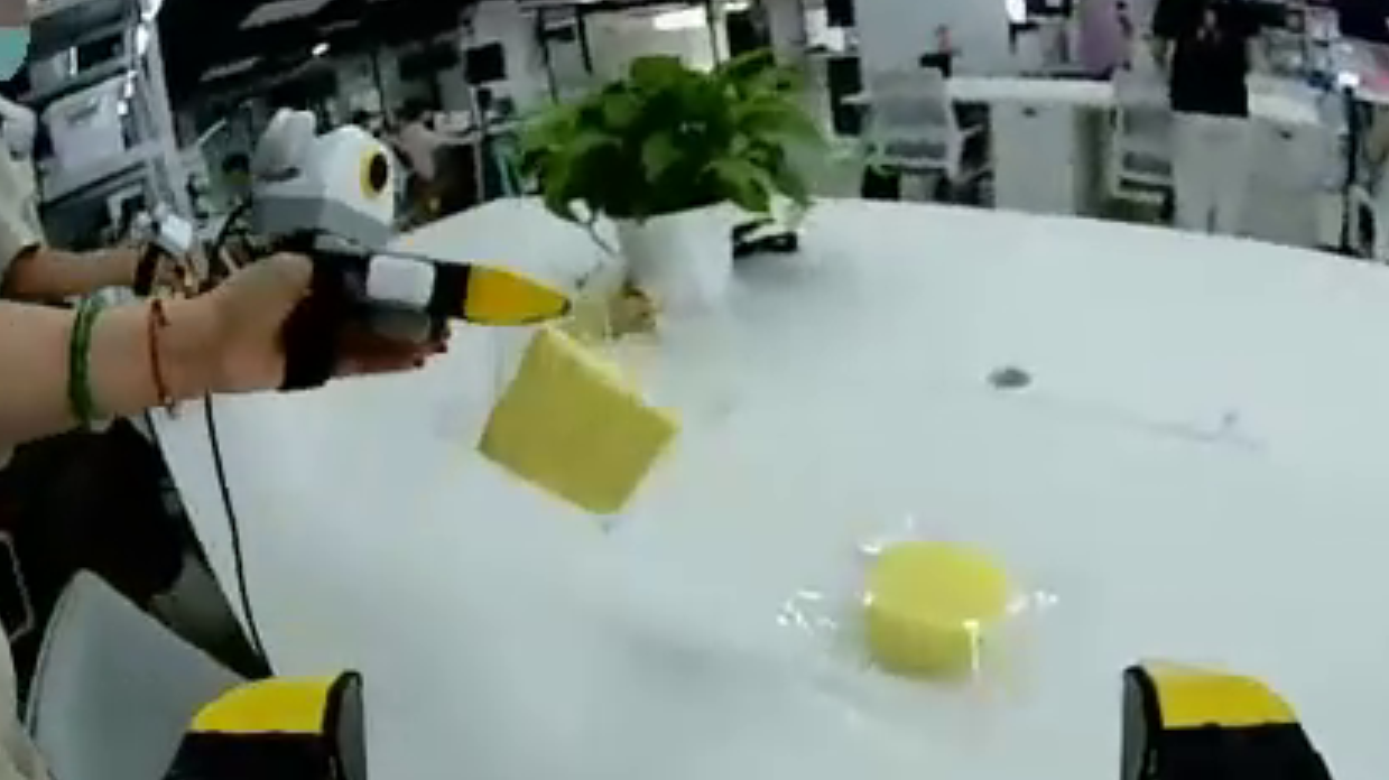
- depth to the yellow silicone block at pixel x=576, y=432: 0.35 m
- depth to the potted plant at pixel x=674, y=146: 0.78 m
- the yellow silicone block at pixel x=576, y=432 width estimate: 0.08 m
